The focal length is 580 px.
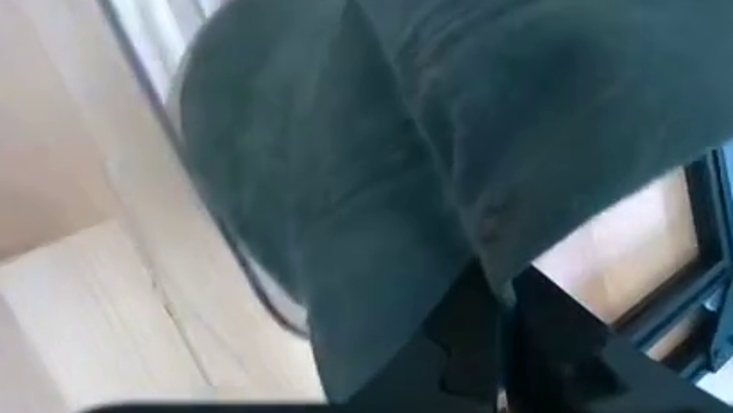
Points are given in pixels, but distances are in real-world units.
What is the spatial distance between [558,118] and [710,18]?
0.03 m

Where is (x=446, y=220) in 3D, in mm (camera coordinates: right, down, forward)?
(15, 3, 107)

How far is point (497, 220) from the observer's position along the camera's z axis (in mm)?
92

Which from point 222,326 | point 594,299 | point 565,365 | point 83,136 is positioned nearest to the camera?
point 565,365

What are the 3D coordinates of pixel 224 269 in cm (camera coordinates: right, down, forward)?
(-6.0, 2.7, 26.4)

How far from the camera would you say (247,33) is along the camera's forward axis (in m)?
0.22

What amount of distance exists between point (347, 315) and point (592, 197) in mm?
59

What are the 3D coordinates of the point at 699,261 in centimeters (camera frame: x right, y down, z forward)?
(25.1, 4.2, 40.7)

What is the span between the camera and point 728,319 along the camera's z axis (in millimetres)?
407

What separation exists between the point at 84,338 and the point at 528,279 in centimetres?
20.8

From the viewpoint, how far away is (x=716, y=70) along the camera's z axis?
8.2cm

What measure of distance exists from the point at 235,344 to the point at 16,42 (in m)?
0.14

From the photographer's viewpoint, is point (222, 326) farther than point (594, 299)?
No

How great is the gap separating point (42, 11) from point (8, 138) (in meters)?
0.05

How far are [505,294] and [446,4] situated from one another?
5.6cm

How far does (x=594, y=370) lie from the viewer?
0.06 m

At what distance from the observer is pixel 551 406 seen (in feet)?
0.23

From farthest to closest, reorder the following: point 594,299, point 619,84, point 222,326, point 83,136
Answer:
1. point 594,299
2. point 222,326
3. point 83,136
4. point 619,84

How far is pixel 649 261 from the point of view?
15.34 inches

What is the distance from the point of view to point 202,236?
10.15 inches

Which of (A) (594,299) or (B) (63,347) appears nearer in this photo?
(B) (63,347)

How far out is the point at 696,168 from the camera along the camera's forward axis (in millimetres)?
392

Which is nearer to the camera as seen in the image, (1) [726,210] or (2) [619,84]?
(2) [619,84]
